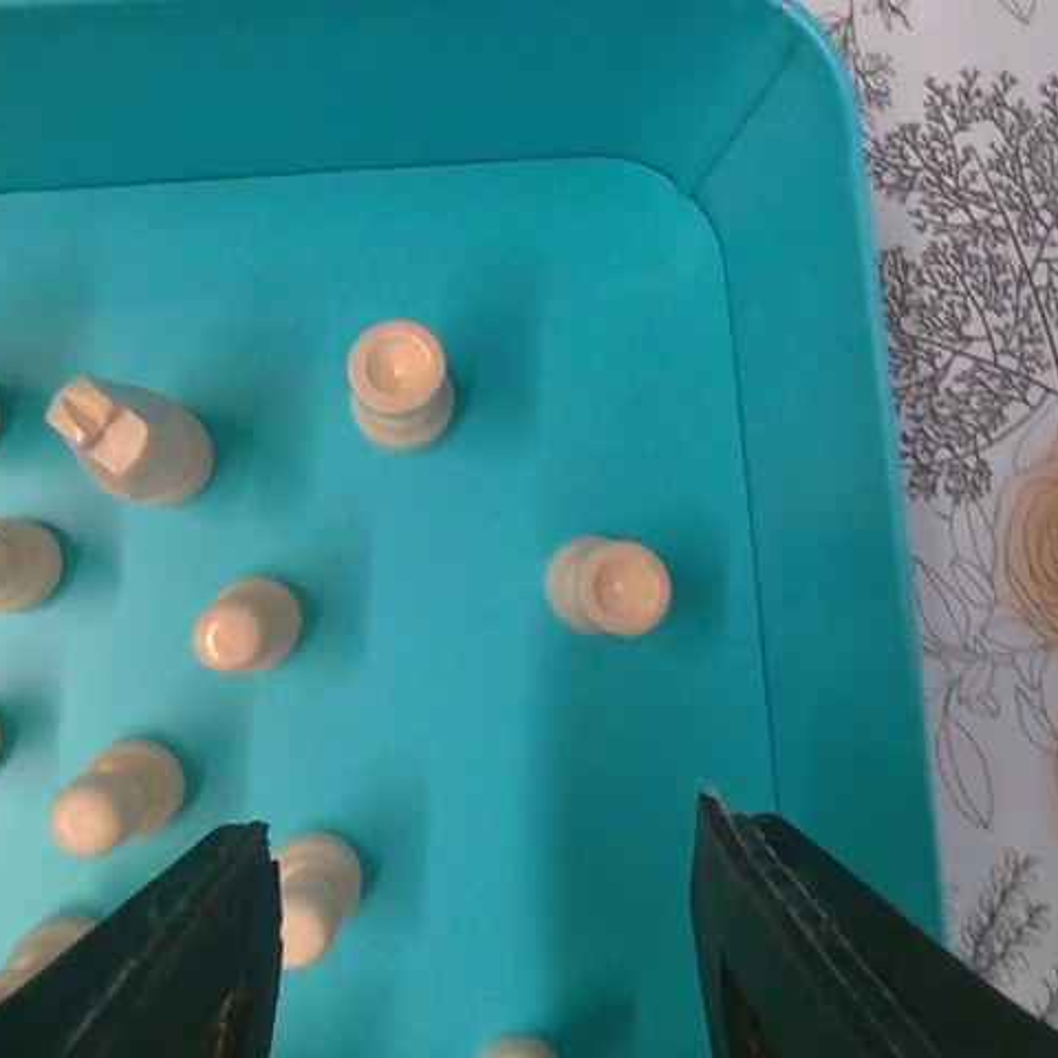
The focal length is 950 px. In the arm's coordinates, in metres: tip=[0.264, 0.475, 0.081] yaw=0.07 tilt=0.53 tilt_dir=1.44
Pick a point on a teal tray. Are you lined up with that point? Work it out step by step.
Teal tray: at (128, 192)
Spot straight below the gripper: (466, 766)
Error right in the picture: about -0.057 m
Error up in the picture: about 0.098 m
Picture right, in the arm's axes = (cos(yaw), sin(yaw)) = (cos(0.07), sin(0.07)) = (0.998, 0.070)
Picture up, in the arm's axes = (-sin(yaw), cos(yaw)) = (-0.070, 0.998)
Move = error right * picture right + error up * picture up = -0.057 * (0.998, 0.070) + 0.098 * (-0.070, 0.998) = (-0.064, 0.094) m
Goal = tip + move = (0.264, 0.475) + (-0.064, 0.094) = (0.200, 0.569) m
Length of the move = sqrt((-0.064)^2 + 0.094^2) = 0.114 m
Lined up (within 0.02 m)? 0.114 >= 0.02, so no
